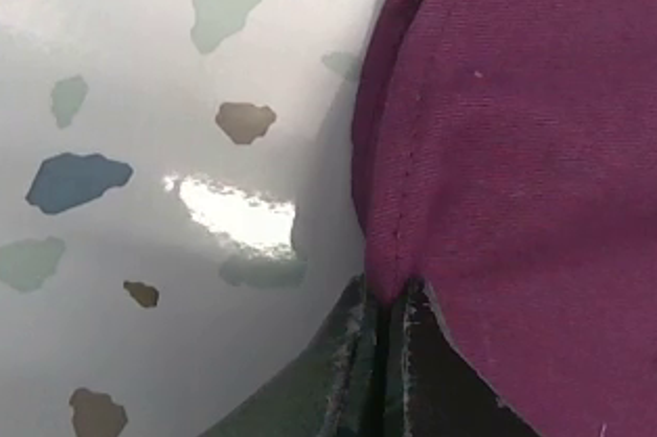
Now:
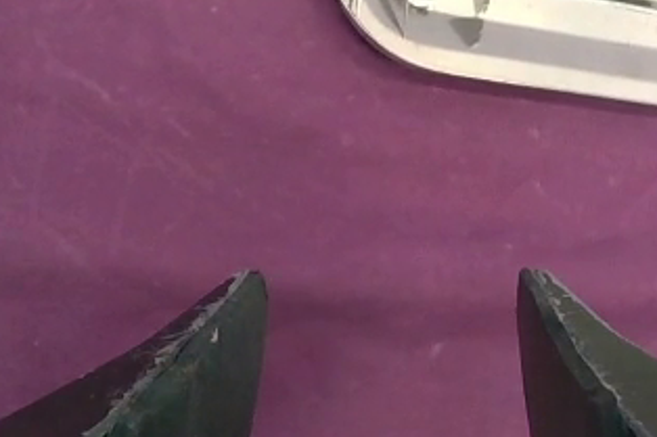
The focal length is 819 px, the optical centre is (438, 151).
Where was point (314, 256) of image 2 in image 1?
out of view
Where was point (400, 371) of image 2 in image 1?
out of view
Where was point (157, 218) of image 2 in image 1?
out of view
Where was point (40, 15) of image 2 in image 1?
out of view
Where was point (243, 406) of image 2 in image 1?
on the gripper
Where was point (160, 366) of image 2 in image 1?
on the gripper
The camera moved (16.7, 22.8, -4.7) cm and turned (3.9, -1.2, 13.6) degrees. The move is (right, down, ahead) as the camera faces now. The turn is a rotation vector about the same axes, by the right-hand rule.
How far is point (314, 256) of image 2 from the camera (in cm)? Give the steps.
In image 1: out of view, so can't triangulate
Estimated depth ≈ 21.4 cm
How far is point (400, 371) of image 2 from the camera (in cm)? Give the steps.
In image 1: out of view, so can't triangulate
Estimated depth ≈ 21.8 cm
